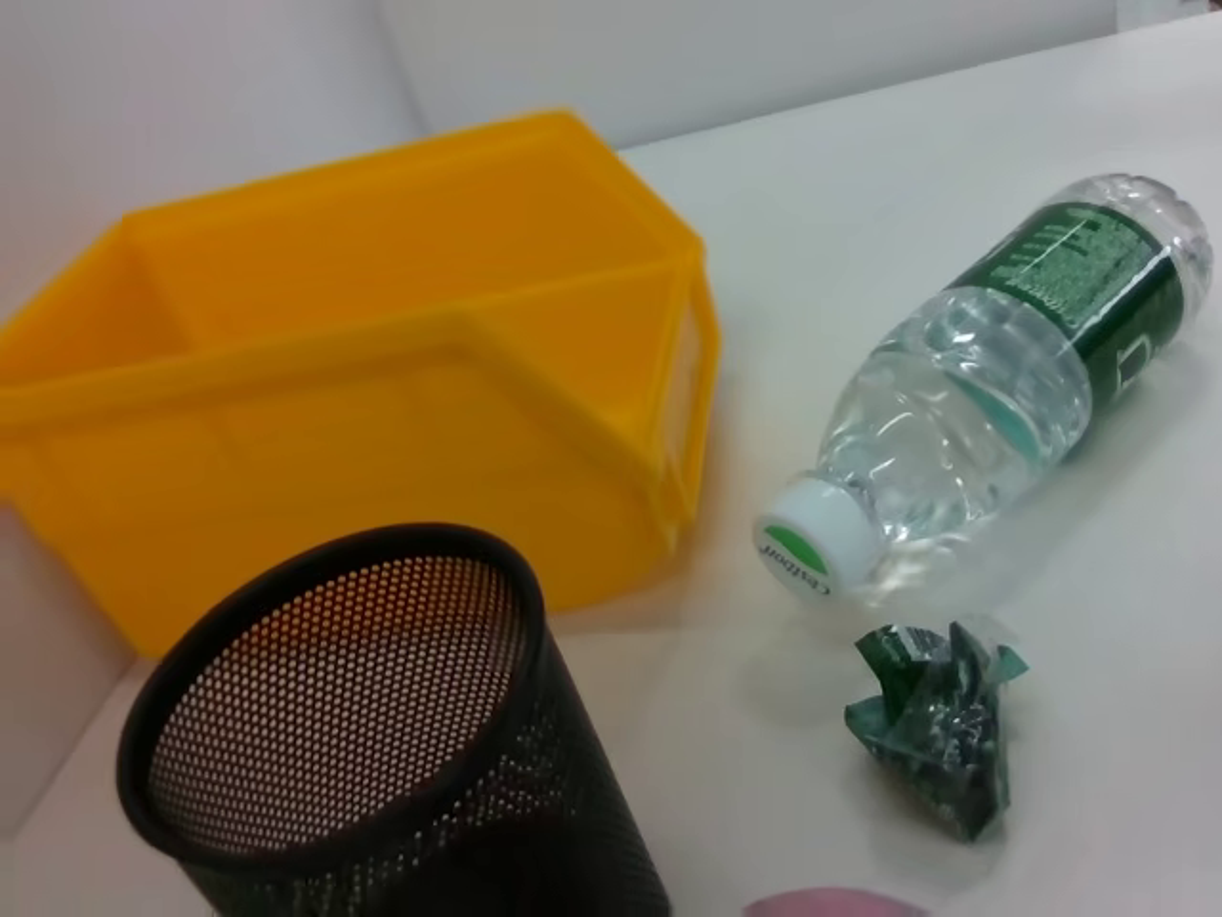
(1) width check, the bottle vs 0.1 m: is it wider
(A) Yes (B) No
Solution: B
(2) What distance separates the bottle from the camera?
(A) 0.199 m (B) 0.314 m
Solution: B
